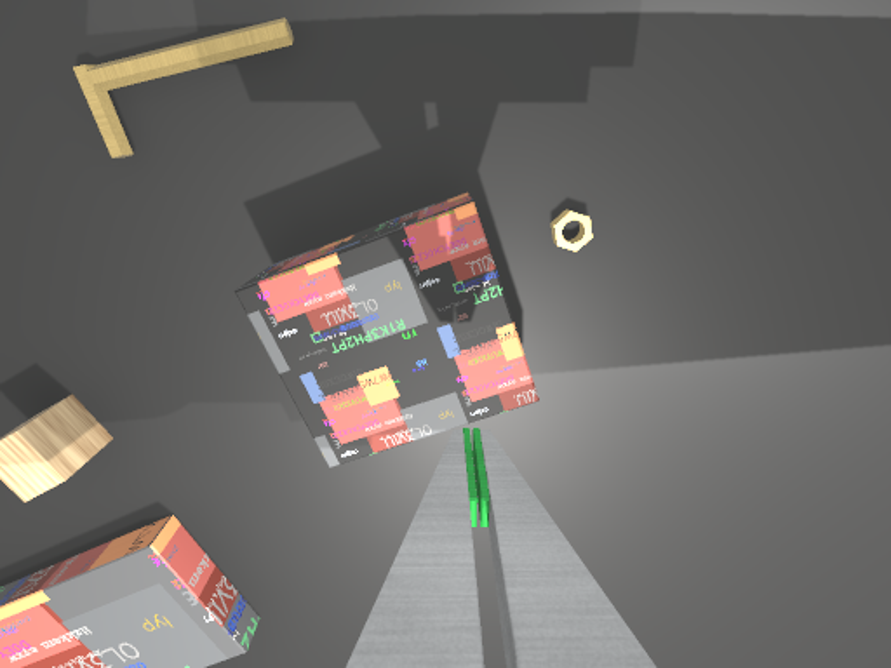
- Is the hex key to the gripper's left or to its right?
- Left.
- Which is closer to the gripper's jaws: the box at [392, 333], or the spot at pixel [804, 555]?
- The box at [392, 333].
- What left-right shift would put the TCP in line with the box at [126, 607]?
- 18.8 cm left.
